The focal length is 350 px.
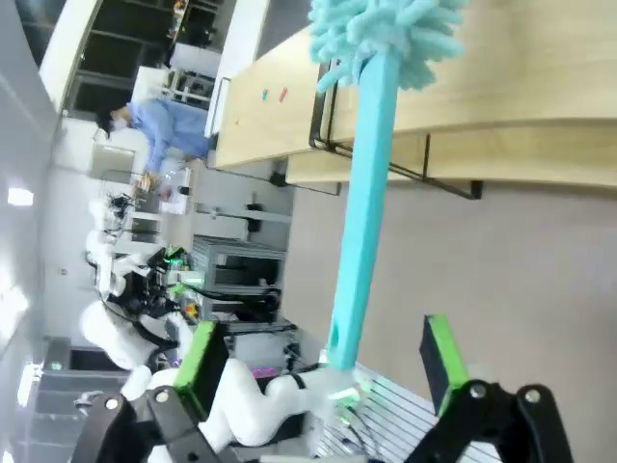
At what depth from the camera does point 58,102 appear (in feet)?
14.767

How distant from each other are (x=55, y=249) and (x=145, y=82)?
11.227ft

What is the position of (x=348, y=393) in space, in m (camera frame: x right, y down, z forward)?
(0.116, 0.448, 0.940)

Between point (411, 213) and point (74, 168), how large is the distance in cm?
638.2

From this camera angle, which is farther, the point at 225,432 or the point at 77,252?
the point at 77,252

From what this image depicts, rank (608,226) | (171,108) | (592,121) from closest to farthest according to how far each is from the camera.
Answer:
(592,121) → (608,226) → (171,108)

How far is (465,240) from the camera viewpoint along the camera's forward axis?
58.9cm

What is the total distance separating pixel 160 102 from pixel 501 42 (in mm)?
2549

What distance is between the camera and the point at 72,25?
13.976 ft

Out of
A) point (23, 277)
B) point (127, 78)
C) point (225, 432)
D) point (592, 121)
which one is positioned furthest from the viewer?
point (127, 78)

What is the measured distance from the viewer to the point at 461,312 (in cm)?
58.3

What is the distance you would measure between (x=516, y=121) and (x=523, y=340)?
0.418 m

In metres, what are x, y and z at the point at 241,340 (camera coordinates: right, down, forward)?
(-0.481, 0.738, 2.406)

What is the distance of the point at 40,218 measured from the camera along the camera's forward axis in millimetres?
4726

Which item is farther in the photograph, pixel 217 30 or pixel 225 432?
pixel 217 30

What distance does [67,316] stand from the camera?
538.1cm

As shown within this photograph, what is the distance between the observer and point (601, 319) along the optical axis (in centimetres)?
36.6

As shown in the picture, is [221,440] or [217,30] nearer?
[221,440]

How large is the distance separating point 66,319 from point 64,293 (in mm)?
516

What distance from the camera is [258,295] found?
8.221 ft

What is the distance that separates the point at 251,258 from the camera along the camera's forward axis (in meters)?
2.805

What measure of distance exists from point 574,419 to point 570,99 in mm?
482

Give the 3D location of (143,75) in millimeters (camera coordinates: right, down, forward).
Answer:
(-2376, -2335, 4251)
